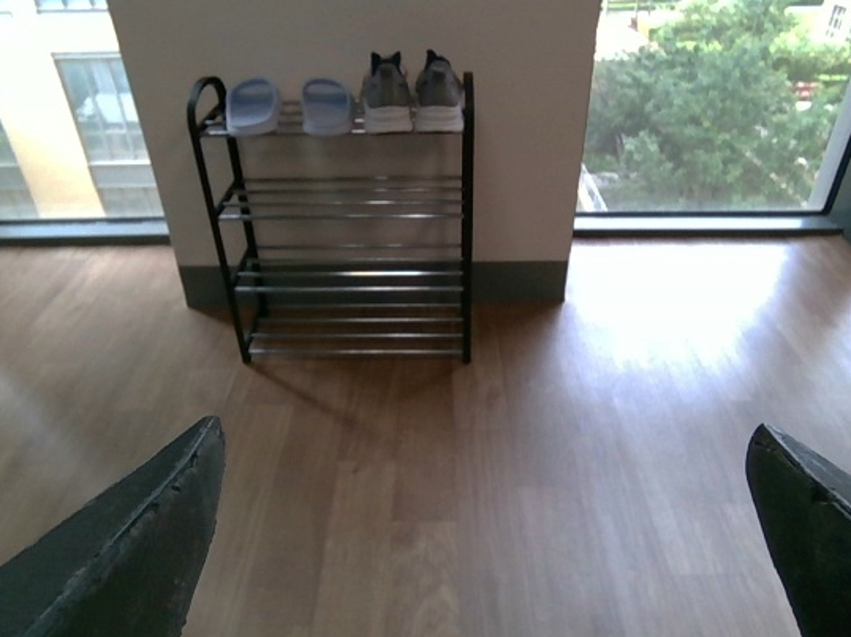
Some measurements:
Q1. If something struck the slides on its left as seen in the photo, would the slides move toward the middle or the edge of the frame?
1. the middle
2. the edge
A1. 1

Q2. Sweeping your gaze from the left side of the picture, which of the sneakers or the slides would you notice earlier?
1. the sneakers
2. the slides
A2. 2

